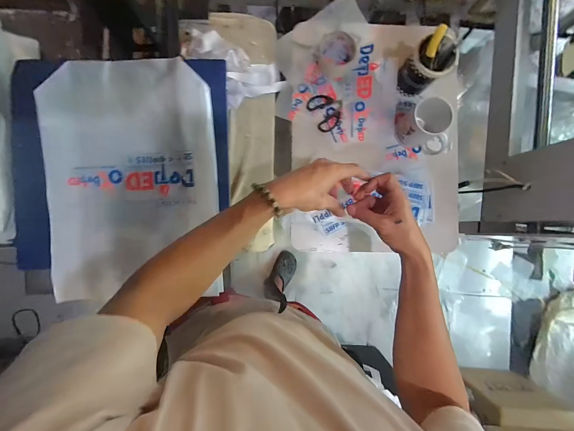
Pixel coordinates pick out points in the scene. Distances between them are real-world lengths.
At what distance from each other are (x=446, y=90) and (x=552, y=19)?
27.8cm

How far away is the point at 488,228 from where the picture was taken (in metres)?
0.693

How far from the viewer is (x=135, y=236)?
45.1 cm

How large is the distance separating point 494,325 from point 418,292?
154.2 centimetres

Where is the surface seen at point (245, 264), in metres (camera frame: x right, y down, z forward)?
(-0.209, 0.247, 1.302)

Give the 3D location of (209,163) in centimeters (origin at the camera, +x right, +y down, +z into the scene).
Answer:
(-13.7, -9.2, 45.3)

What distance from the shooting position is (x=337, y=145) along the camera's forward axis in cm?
59.9

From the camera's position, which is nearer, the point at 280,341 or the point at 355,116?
the point at 280,341

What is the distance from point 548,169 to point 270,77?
0.621 m

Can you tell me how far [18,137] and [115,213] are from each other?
0.704 feet

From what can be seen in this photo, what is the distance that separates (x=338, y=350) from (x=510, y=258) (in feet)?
4.552

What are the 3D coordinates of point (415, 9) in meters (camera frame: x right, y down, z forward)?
(0.322, -0.516, 0.642)

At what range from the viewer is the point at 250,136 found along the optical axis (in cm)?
59.1

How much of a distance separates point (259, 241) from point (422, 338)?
0.361 meters

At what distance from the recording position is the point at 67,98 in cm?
43.4

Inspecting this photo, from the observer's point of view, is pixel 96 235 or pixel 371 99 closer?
pixel 96 235

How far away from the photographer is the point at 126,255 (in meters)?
0.445

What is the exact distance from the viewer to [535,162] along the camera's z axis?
544 mm

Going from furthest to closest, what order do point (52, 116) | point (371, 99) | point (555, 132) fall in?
point (555, 132), point (371, 99), point (52, 116)

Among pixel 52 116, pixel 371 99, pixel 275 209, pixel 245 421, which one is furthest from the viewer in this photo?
pixel 371 99

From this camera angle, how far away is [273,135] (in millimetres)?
594

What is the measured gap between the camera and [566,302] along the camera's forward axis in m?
1.342

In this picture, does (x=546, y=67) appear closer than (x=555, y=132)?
Yes
